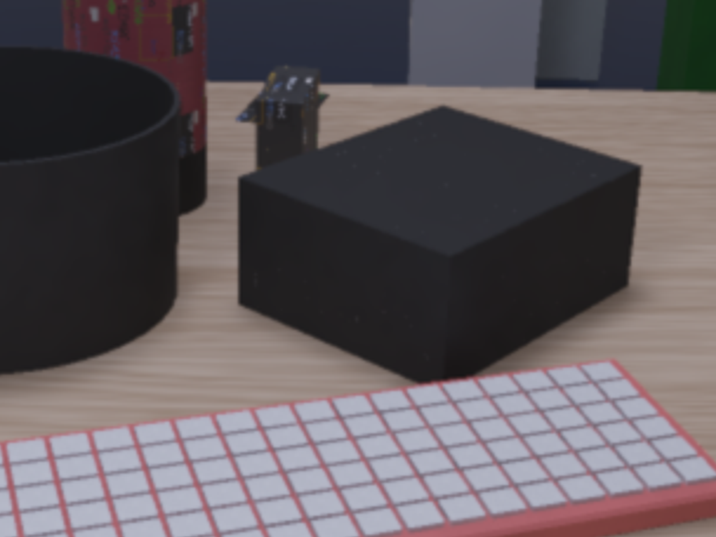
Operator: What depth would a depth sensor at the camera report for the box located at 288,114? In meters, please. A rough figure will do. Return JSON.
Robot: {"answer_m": 0.97}
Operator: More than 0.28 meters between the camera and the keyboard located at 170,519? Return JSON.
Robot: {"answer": true}
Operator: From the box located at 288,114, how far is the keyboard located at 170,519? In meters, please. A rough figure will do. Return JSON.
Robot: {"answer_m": 0.41}
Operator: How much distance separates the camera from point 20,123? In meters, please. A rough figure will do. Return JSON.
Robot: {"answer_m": 0.91}
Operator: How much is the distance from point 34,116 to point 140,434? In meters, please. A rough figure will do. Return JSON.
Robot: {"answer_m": 0.30}
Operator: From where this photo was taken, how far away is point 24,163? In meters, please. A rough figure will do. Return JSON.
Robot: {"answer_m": 0.72}
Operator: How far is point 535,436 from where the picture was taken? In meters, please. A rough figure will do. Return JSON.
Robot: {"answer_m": 0.69}
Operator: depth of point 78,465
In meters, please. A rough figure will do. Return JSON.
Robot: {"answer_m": 0.66}
